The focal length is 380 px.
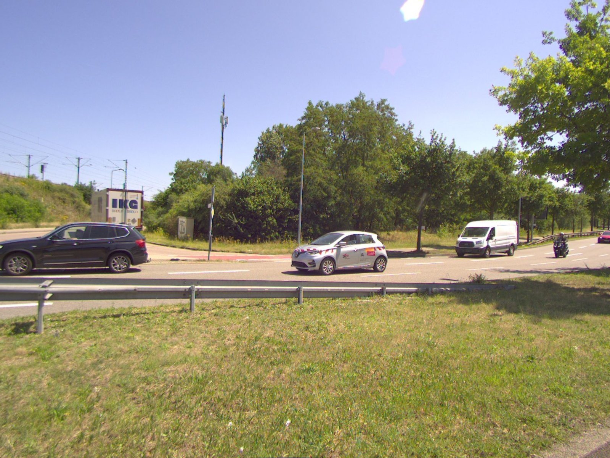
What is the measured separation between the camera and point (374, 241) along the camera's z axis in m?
14.8

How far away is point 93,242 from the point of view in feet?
39.8

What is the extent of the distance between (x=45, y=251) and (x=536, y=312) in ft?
43.3

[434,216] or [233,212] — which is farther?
[434,216]

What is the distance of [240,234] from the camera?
31.4m

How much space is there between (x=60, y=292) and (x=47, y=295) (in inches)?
6.3

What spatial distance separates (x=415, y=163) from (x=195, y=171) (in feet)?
119

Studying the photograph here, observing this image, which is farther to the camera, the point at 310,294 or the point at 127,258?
the point at 127,258

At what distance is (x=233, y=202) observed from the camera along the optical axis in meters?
31.3

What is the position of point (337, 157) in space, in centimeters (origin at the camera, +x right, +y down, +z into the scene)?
(328, -711, 3879)

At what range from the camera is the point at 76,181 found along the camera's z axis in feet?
208

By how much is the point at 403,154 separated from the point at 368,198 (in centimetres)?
1055

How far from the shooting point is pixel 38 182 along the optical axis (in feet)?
174

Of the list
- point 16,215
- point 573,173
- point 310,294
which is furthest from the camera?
point 16,215

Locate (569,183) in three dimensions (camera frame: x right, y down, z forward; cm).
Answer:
(758, -126, 1103)

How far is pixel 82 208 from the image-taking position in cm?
5637

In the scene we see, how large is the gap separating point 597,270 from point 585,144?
759 centimetres

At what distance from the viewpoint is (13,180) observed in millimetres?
49171

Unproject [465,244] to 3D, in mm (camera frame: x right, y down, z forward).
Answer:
(10837, 1030, 25725)

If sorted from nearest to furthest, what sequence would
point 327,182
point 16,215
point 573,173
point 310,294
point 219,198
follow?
point 310,294 < point 573,173 < point 219,198 < point 327,182 < point 16,215

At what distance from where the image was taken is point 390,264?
15.3 m

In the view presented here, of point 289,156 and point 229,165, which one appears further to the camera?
point 229,165

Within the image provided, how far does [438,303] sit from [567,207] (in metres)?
64.9
